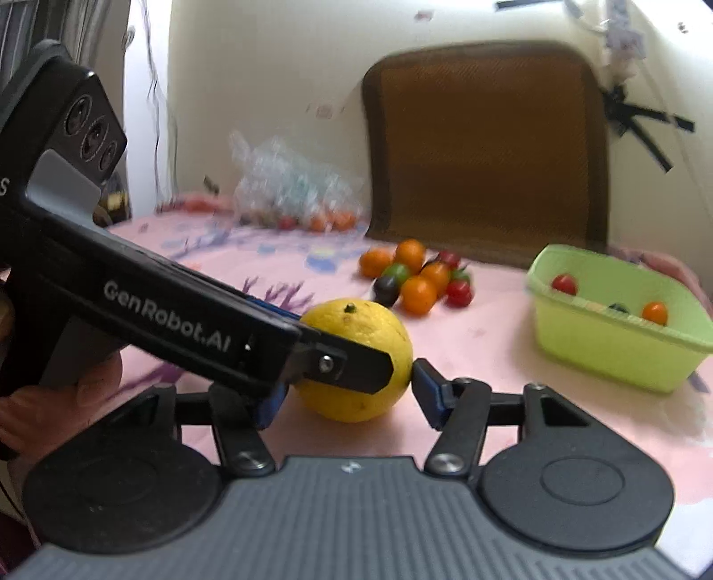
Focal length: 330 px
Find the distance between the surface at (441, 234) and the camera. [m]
0.51

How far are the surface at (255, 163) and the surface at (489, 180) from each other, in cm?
44

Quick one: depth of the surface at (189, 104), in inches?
30

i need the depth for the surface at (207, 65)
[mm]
680

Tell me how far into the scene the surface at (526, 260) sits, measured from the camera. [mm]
409

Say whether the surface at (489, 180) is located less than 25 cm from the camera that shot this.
No.

